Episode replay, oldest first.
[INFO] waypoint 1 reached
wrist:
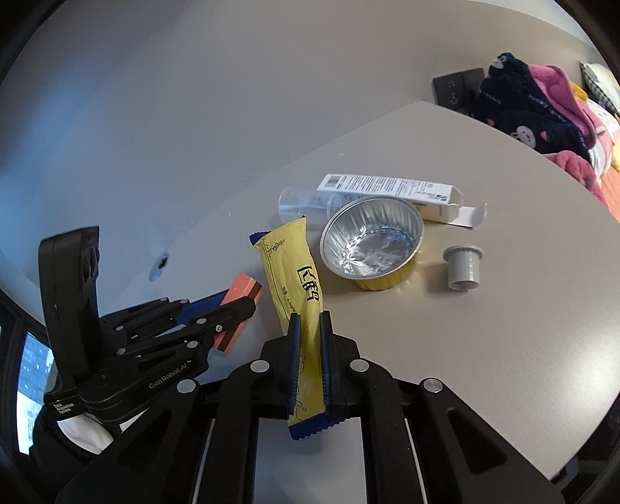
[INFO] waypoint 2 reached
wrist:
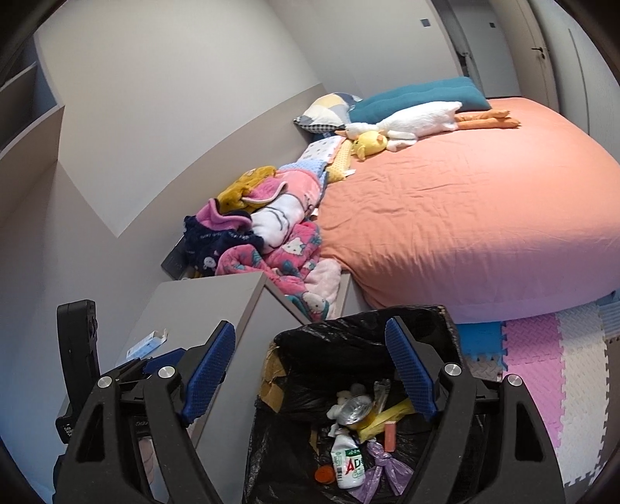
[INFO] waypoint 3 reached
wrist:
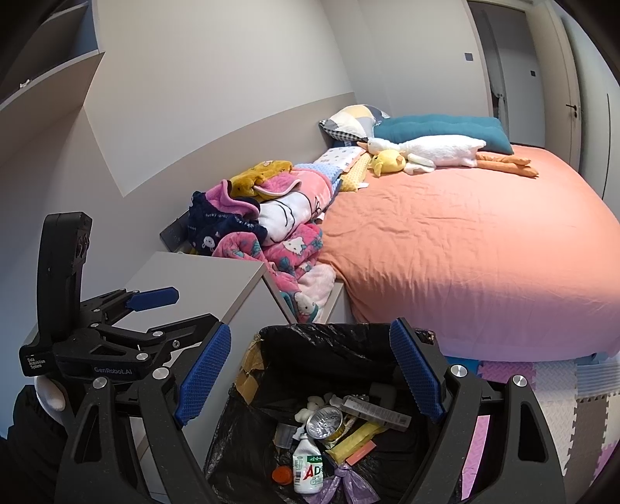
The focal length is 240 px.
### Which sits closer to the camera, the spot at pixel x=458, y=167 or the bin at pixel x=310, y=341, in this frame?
the bin at pixel x=310, y=341

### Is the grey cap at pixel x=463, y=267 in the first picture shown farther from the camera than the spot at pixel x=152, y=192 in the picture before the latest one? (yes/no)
no

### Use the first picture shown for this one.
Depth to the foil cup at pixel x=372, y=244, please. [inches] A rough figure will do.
8 inches

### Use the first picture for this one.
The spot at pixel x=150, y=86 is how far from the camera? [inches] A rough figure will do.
8 inches

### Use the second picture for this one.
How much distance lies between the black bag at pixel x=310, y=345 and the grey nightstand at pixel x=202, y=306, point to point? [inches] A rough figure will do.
9 inches

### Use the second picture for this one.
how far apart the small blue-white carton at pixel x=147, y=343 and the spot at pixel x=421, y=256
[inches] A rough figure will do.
31 inches

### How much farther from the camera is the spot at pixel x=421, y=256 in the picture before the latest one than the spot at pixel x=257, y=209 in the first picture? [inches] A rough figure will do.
13 inches

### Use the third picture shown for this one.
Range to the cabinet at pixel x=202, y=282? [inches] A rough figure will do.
17 inches

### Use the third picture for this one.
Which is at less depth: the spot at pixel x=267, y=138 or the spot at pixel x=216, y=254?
the spot at pixel x=216, y=254

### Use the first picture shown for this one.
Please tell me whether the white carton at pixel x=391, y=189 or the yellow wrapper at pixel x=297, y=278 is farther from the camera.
the white carton

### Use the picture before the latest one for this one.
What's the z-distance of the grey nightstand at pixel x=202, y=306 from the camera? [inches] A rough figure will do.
18 inches

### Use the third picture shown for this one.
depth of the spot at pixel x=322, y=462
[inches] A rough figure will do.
14 inches

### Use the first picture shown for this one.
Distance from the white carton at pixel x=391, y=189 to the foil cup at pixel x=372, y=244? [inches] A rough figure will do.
2 inches

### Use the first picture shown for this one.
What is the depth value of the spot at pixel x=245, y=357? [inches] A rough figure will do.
8 inches

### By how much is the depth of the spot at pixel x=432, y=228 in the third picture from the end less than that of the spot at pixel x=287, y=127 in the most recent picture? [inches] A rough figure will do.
41 inches

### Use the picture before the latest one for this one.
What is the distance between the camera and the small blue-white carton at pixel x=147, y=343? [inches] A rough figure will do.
17 inches

